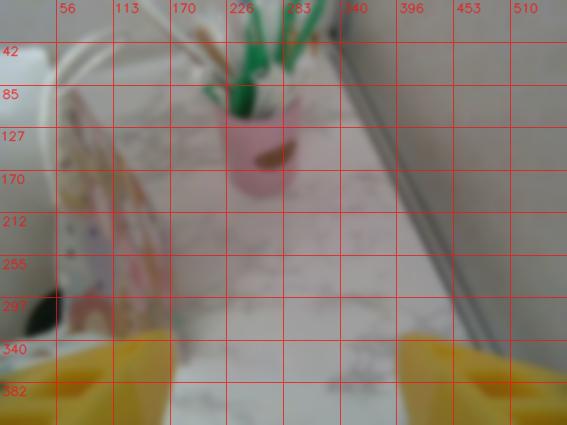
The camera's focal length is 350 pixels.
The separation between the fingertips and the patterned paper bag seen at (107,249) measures 19.2 centimetres.
